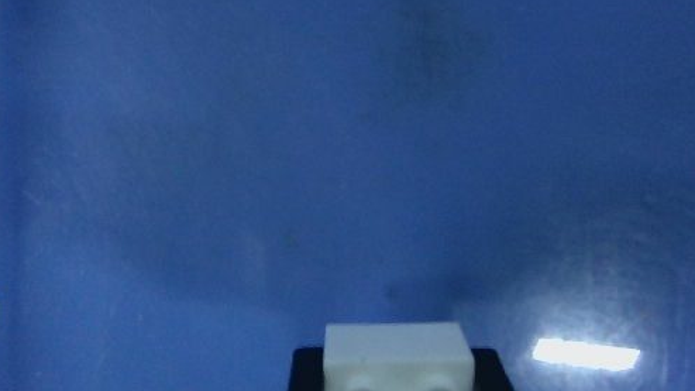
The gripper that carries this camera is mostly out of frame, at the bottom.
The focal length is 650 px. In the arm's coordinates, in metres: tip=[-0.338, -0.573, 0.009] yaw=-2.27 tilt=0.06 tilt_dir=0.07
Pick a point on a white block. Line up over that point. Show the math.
White block: pixel (398, 379)
Spot straight below the gripper: (401, 382)
Offset right in the picture ≈ -0.001 m
Offset up in the picture ≈ 0.011 m
Picture right, in the arm's axes = (cos(yaw), sin(yaw)) = (cos(-2.27), sin(-2.27)) = (-0.644, -0.765)
Picture up, in the arm's axes = (-sin(yaw), cos(yaw)) = (0.765, -0.644)
Move = offset right × picture right + offset up × picture up = -0.001 × (-0.644, -0.765) + 0.011 × (0.765, -0.644) = (0.009, -0.006) m
Goal = tip + move = (-0.338, -0.573) + (0.009, -0.006) = (-0.329, -0.579) m
Distance to move = √(0.009² + (-0.006)²) = 0.011 m
Lined up before moving (within 0.02 m)? 0.011 < 0.02, so yes
